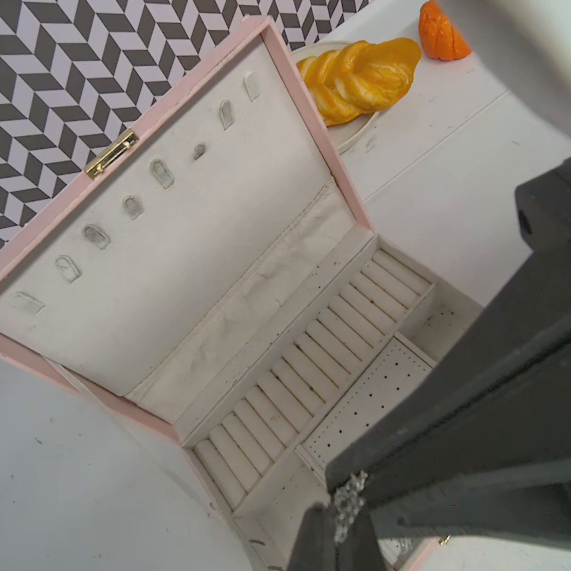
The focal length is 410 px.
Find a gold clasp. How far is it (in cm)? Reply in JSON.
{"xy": [109, 153], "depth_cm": 23.2}
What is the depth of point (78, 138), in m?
0.515
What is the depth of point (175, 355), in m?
0.338
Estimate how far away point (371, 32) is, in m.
0.579
